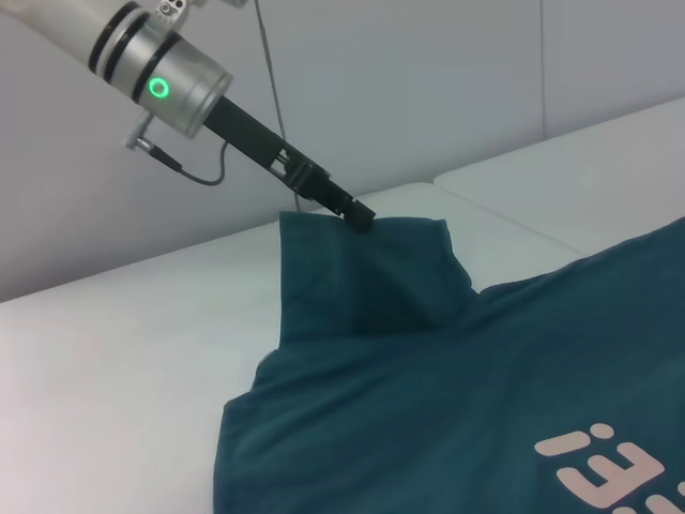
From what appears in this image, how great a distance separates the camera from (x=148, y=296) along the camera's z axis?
685 mm

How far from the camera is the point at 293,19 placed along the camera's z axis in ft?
2.56

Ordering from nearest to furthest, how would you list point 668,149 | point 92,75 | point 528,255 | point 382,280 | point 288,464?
point 288,464 < point 382,280 < point 528,255 < point 92,75 < point 668,149

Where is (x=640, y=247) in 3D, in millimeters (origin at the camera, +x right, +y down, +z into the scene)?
(263, -11, 590)

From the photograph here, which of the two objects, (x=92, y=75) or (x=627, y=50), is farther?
(x=627, y=50)

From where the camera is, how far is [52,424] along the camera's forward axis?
1.637 ft

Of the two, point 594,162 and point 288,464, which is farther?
point 594,162

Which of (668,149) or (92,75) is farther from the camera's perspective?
(668,149)

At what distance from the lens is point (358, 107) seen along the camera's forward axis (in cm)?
85.1

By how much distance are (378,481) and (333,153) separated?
551 millimetres

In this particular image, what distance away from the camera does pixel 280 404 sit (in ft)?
1.53

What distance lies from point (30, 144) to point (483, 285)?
51.4 centimetres

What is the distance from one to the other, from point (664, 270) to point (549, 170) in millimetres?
297

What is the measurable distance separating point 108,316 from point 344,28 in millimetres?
443

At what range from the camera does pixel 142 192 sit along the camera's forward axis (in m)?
0.79

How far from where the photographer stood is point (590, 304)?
523 mm

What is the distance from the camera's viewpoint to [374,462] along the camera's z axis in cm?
40.0

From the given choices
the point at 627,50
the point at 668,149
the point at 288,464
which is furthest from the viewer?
the point at 627,50

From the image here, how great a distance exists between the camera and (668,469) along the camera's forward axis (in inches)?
14.12

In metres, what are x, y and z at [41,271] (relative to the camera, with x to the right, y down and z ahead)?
(-0.366, 0.014, 0.779)

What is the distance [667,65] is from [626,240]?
0.56 metres

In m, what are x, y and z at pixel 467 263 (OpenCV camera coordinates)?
(0.115, 0.004, 0.626)

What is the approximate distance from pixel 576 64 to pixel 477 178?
265mm
